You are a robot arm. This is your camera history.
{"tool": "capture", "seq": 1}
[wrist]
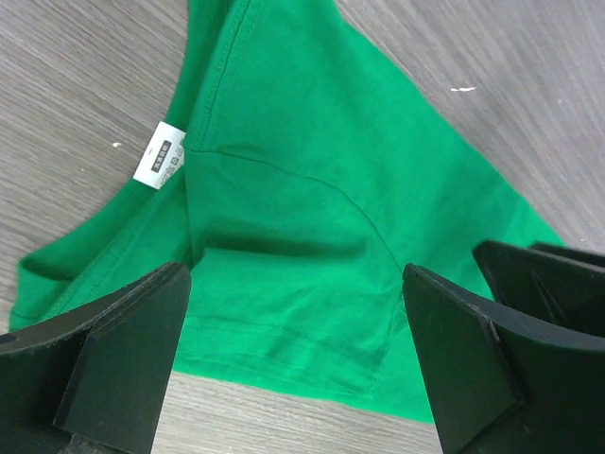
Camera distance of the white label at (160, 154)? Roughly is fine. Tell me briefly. Close to 178 millimeters.
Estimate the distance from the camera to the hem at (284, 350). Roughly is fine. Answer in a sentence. It's 237 millimeters away.
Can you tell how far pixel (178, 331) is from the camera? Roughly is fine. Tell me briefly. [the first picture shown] Maybe 138 millimeters.
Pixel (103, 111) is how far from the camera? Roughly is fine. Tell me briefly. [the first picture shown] Roughly 165 millimeters.
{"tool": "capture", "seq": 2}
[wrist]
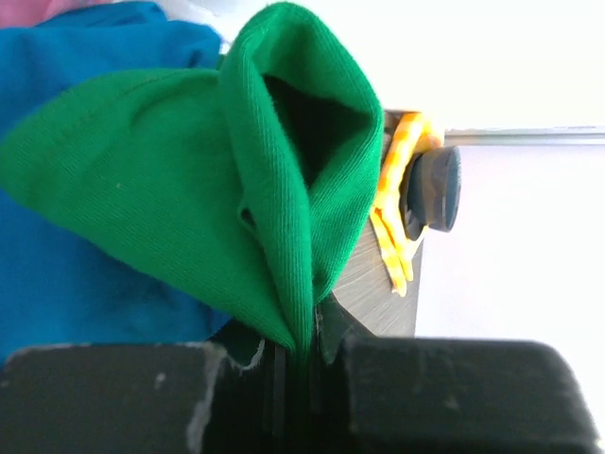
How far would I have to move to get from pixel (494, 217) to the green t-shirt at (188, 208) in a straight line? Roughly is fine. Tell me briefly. Best guess: 779 millimeters.
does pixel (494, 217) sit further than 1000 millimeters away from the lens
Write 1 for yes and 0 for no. 0
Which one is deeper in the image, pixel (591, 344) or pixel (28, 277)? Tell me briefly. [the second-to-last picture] Farther: pixel (28, 277)
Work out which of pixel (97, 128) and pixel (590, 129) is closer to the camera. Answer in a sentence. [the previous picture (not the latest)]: Pixel (97, 128) is nearer.
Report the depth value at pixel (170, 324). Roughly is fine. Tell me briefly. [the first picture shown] 130 millimeters or so.
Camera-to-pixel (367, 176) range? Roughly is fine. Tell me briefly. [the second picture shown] 108 millimeters or so.
